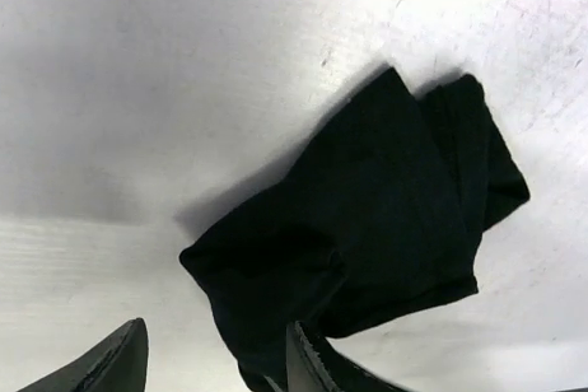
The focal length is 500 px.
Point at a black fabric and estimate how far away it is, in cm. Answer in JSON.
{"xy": [363, 239], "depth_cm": 19.2}
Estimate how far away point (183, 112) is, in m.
0.148
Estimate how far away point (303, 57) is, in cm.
14.7
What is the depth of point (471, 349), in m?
0.354
